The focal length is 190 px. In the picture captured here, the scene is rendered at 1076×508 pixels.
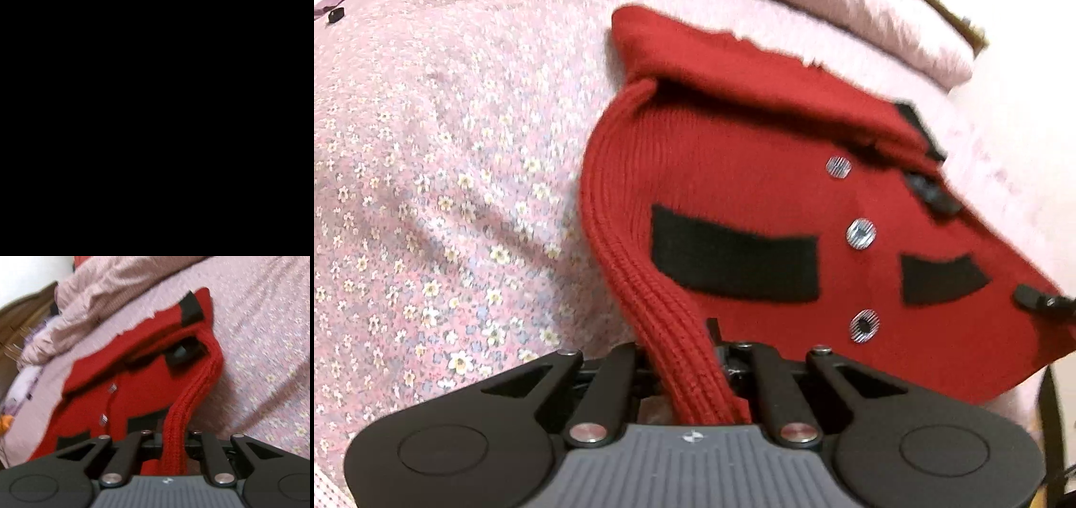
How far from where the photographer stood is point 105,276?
0.740 metres

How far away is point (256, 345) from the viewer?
0.750 feet

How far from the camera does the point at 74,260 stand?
2.226 metres

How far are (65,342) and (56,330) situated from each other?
8.1 centimetres

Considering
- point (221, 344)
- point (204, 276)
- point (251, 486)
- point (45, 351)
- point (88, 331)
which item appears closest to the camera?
point (251, 486)

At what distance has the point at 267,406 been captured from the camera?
0.576 feet

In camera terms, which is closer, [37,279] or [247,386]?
[247,386]

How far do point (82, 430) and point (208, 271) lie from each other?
562mm

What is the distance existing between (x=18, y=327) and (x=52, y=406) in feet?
4.719

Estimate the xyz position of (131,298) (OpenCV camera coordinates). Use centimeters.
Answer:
(-10.6, -35.4, 76.8)

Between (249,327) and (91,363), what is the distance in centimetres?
35.5

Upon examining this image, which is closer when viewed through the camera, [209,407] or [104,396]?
[209,407]

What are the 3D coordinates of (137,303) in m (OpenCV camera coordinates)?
(-0.071, -0.299, 0.696)

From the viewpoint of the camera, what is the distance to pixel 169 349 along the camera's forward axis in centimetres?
32.4

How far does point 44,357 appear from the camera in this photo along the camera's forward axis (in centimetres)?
103.3

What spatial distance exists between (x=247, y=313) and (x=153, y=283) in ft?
1.880

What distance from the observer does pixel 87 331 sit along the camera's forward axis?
33.70 inches

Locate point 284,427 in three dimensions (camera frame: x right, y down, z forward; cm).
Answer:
(12.9, 4.7, 15.8)

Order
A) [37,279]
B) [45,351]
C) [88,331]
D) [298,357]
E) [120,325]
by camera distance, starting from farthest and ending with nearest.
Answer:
[37,279]
[45,351]
[88,331]
[120,325]
[298,357]

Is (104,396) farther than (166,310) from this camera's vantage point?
No

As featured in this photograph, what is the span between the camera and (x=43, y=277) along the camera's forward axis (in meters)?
1.830

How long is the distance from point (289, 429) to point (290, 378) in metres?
0.054

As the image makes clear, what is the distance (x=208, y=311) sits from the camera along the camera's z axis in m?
0.326
